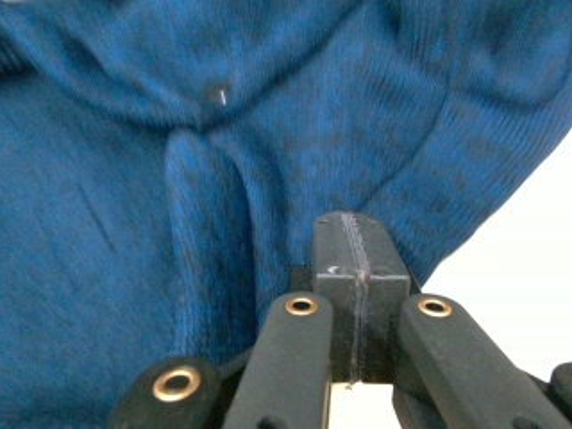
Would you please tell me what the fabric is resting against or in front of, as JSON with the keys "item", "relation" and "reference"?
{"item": "blue fabric", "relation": "on", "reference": "white surface"}

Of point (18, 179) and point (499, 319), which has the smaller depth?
point (499, 319)

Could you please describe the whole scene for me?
A rumpled blue knitted fabric, possibly a garment, fills most of the view, with a bright white area visible beside it. The dark fingers of a gripper with brass-coloured ringed holes reach in from the bottom edge. The picture is slightly blurry.

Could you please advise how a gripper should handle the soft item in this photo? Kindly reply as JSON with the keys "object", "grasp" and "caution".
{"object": "blue knitted fabric", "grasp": "pinch a raised fold gently between the fingers", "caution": "lift slowly so the knit does not snag or stretch"}

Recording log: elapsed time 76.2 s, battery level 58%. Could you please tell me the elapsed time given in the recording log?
76.2 s

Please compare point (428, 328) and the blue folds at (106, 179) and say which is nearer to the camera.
point (428, 328)

